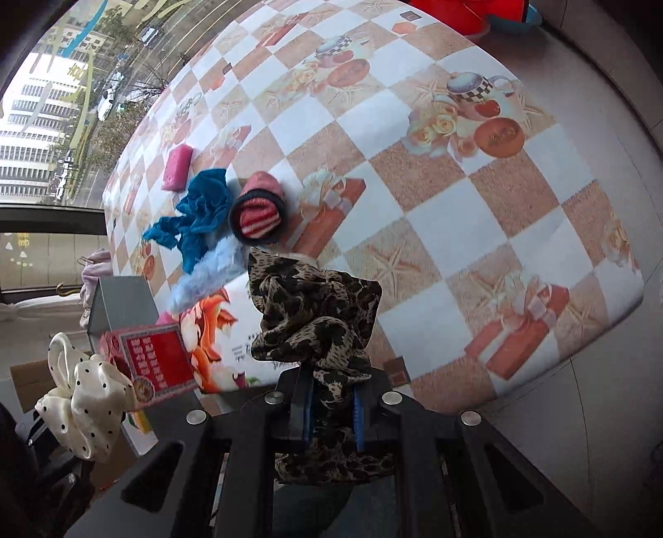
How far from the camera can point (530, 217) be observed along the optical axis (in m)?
0.162

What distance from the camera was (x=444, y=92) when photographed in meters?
0.180

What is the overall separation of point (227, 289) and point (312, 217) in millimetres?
105

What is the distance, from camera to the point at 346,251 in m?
0.229

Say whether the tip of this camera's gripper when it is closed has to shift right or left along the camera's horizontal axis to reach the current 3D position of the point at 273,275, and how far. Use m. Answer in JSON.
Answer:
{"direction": "left", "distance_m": 0.024}

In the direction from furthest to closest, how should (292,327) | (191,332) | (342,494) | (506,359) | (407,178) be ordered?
(342,494) > (191,332) > (407,178) > (506,359) > (292,327)

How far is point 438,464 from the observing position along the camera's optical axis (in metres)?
0.046

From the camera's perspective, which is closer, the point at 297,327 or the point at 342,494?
the point at 297,327

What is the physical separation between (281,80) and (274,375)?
34.0cm

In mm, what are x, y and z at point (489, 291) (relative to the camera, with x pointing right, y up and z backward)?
(126, -7, -180)

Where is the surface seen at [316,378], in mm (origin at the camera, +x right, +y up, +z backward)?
(-6, -34, -87)

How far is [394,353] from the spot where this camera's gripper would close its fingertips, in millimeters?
100

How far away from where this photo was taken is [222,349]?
205mm

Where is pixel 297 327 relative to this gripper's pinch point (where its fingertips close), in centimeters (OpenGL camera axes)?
(-1.4, 2.0, 3.9)

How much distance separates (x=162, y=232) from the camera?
0.251m

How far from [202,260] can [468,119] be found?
1.003 ft

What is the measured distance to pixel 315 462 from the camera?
3.34 inches

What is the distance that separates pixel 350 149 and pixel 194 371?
10.78 inches

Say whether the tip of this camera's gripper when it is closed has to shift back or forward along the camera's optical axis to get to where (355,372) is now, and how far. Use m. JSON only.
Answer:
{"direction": "back", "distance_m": 0.042}

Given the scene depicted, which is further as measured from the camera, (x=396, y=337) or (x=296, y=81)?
(x=296, y=81)

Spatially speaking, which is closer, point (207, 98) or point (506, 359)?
point (506, 359)

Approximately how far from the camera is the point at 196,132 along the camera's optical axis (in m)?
0.313

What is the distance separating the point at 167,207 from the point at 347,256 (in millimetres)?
321

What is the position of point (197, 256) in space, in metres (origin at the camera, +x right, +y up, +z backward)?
(-0.163, 0.032, -0.272)

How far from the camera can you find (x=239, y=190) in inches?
10.85

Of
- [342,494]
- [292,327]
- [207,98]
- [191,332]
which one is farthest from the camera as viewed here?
[342,494]

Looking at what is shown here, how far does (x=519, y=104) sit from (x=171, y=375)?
0.437 metres
